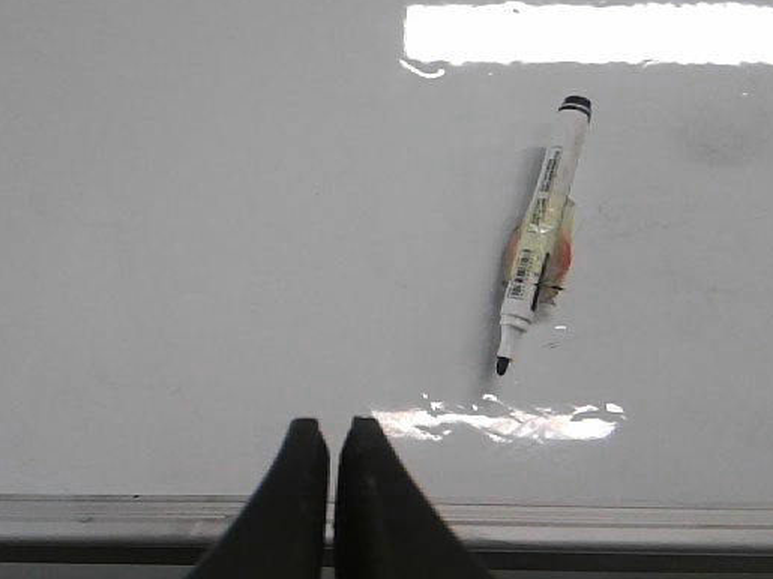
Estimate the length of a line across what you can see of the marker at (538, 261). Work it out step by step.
Real span: about 12.6 cm
Edge pixels: (513, 357), (582, 98)
Span in pixels = sqrt((582 - 513)^2 + (357 - 98)^2) = 268 px
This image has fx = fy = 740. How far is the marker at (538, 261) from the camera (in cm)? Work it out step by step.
Distance from the camera = focal length * real span / span in pixels = 740 * 12.6 / 268 = 34.8 cm
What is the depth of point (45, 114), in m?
0.37
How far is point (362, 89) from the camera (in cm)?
38.1
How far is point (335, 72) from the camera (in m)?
0.38
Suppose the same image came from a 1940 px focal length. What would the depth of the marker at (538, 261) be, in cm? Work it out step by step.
Distance from the camera = focal length * real span / span in pixels = 1940 * 12.6 / 268 = 91.2 cm
